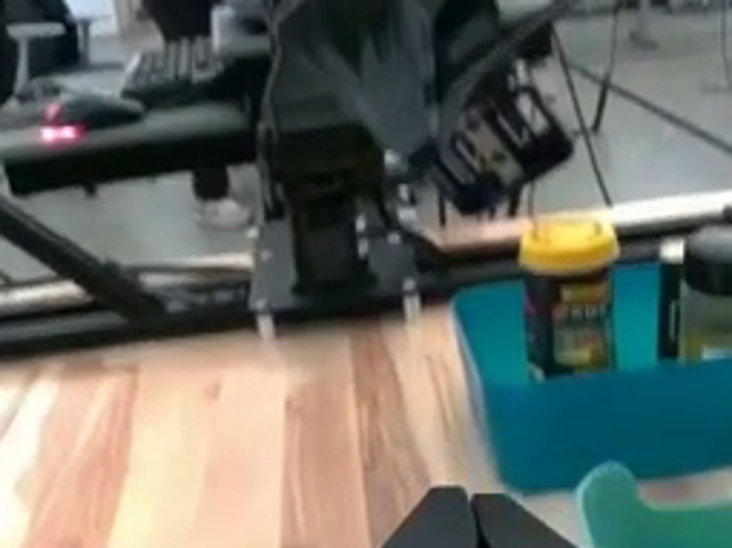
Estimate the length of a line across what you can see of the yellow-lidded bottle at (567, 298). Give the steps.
Actual span ≈ 4.4 cm
Edge pixels: (526, 298), (612, 298)
Span in the image = 612 - 526 = 86 px
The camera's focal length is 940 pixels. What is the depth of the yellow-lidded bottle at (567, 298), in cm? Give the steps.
Distance = focal length × actual span / span in the image = 940 × 4.4 / 86 = 48.1 cm
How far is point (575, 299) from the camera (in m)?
0.473
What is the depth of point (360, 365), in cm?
61.6
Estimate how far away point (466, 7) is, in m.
0.330
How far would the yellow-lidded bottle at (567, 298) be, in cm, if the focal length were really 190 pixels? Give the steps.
Distance = focal length × actual span / span in the image = 190 × 4.4 / 86 = 9.7 cm
